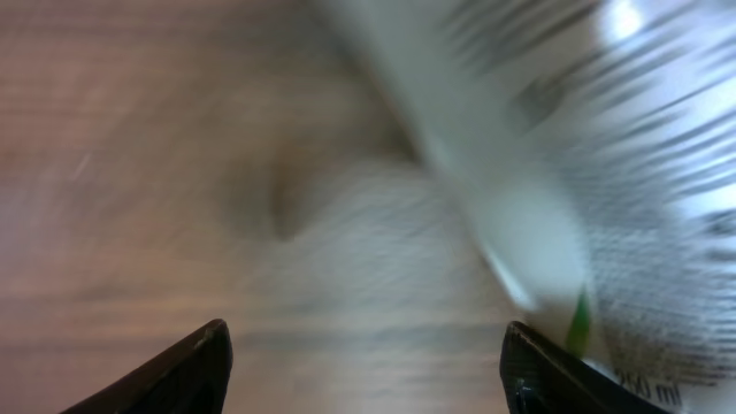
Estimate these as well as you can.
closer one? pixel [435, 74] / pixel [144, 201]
pixel [435, 74]
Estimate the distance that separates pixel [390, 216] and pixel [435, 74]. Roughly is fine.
4 centimeters
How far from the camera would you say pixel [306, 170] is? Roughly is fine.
10 centimeters
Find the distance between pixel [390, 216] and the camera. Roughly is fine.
11 centimeters
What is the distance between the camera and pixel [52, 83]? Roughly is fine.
10 centimeters
